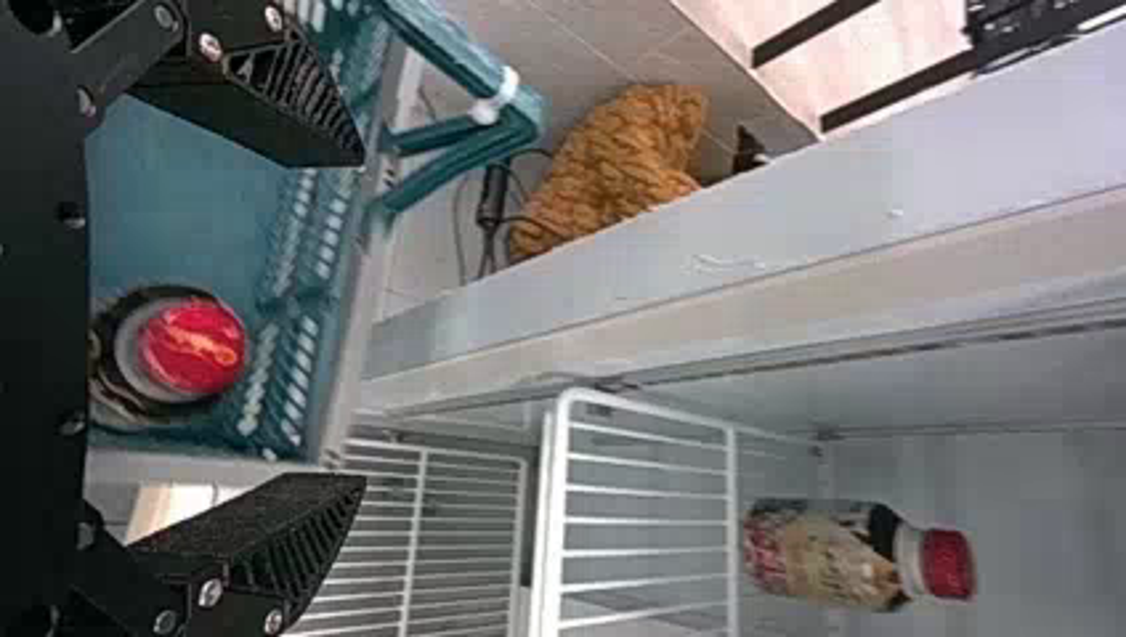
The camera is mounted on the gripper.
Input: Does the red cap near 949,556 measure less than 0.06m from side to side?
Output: yep
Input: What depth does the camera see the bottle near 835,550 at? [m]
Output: 0.349
